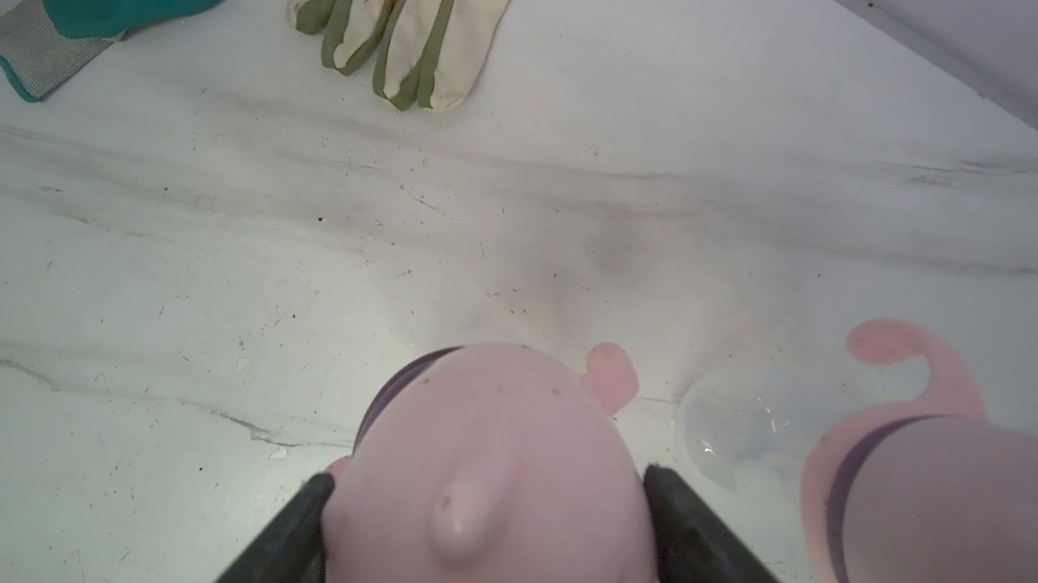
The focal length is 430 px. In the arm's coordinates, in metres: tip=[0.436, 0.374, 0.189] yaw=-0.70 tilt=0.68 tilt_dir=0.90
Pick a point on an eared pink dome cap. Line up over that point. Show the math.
Eared pink dome cap: pixel (487, 458)
Spot straight below the gripper: (491, 495)
Error right in the image ≈ 0.000 m
Error up in the image ≈ 0.012 m
Image right, in the arm's axes = (cos(yaw), sin(yaw)) = (cos(-0.70), sin(-0.70)) = (0.765, -0.644)
Image up, in the arm's axes = (-sin(yaw), cos(yaw)) = (0.644, 0.765)
Move = error right * image right + error up * image up = 0.000 * (0.765, -0.644) + 0.012 * (0.644, 0.765) = (0.008, 0.009) m
New position = tip + move = (0.436, 0.374) + (0.008, 0.009) = (0.444, 0.383) m
Length of the move = sqrt(0.008^2 + 0.009^2) = 0.012 m
Lined up to begin with (within 0.02 m)? 0.012 < 0.02, so yes
